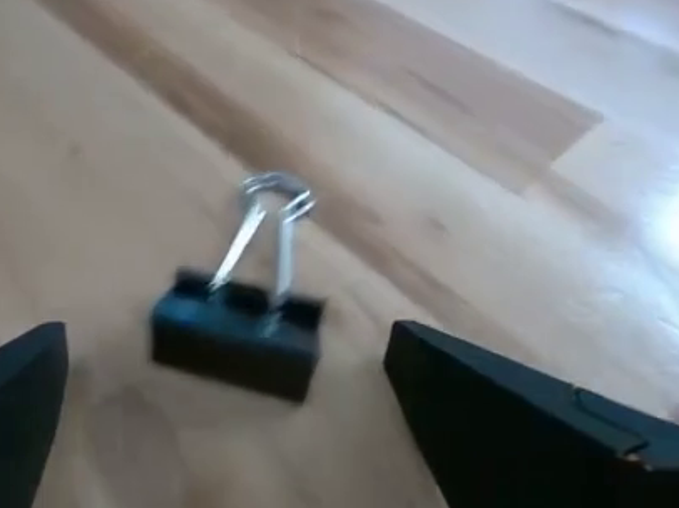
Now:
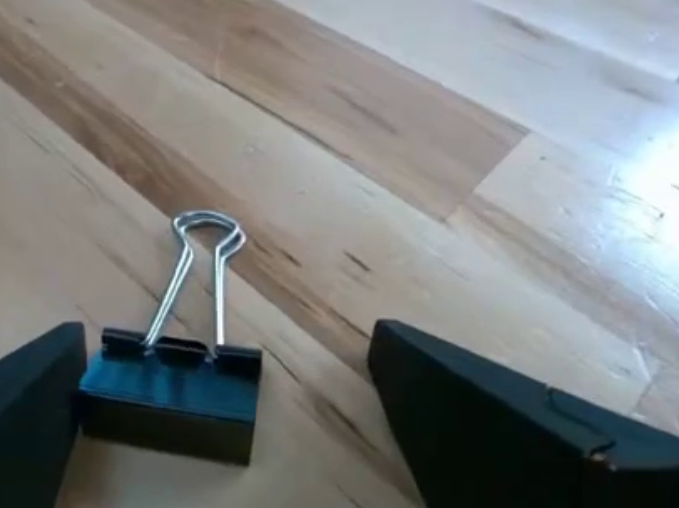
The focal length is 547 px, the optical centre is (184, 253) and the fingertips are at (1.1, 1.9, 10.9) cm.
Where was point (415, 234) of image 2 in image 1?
[489, 202]
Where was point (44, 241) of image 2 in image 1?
[135, 191]
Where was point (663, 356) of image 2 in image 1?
out of view
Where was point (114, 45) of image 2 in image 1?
[197, 19]
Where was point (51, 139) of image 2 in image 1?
[140, 101]
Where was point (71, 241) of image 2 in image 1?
[161, 192]
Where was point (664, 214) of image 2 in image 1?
out of view
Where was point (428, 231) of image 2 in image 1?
[502, 200]
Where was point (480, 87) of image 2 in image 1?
[550, 76]
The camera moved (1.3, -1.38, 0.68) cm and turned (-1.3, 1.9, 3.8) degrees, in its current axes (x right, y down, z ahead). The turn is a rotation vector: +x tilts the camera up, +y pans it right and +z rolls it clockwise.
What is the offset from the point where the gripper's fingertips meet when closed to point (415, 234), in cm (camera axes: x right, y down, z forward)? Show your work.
In image 1: (489, 202)
Lens distortion: small
With the camera's turn undone = (489, 202) rotated by (1.3, -1.9, -3.8) degrees = (462, 171)
Disparity in y = 171 − 234 = -63 px
Pixels from centre = 171 − 253 = -82 px
Depth = (focal length × move down − pixels from centre × move ahead) / disparity = (547 × (-1.38) − (-82) × 0.68) / (-63) = (-754.86 − (-55.76)) / (-63) = -699.1 / (-63) = 11.1 cm
Right of the camera = (x − centre x) × depth / focal length = (415 − 184) × 11.1 / 547 = 4.7 cm
Down from the camera = (y − centre y) × depth / focal length = (234 − 253) × 11.1 / 547 = -0.4 cm
From the fingertips = (right, down, depth) − fingertips = (4.7, -0.4, 11.1) − (1.1, 1.9, 10.9) = (3.6, -2.3, 0.2) cm
Between the fingers? no
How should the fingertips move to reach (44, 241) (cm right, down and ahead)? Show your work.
In image 1: (135, 191)
Lens distortion: small
With the camera's turn undone = (135, 191) rotated by (1.3, -1.9, -3.8) degrees = (112, 182)
Disparity in x = 112 − 44 = 68 px
Pixels from centre = 112 − 184 = -72 px
Depth = (focal length × move right − pixels from centre × move ahead) / disparity = (547 × 1.3 − (-72) × 0.68) / 68 = (711.1 − (-48.96)) / 68 = 760.06 / 68 = 11.2 cm
Right of the camera = (x − centre x) × depth / focal length = (44 − 184) × 11.2 / 547 = -2.9 cm
Down from the camera = (y − centre y) × depth / focal length = (241 − 253) × 11.2 / 547 = -0.2 cm
From the fingertips = (right, down, depth) − fingertips = (-2.9, -0.2, 11.2) − (1.1, 1.9, 10.9) = (-4.0, -2.1, 0.3) cm
Between the fingers? no
